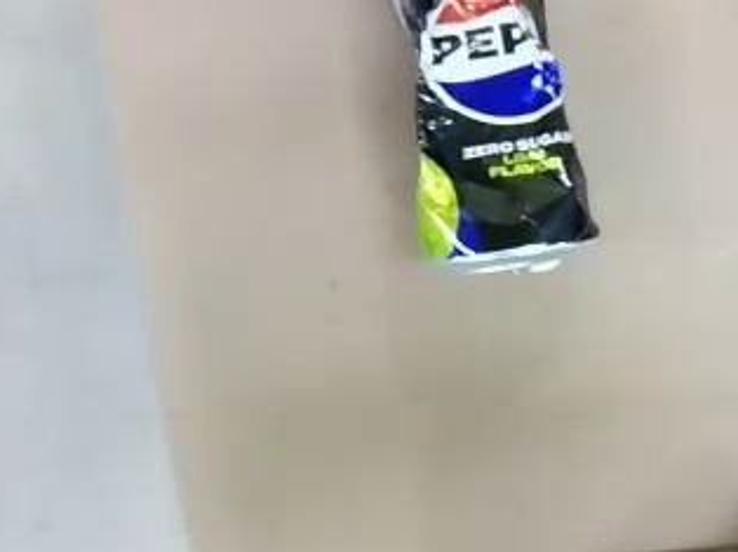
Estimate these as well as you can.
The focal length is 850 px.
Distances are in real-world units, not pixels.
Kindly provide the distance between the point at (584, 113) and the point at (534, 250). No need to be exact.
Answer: 7 cm
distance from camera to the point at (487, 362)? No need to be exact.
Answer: 30 cm
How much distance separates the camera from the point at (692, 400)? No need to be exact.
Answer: 29 cm
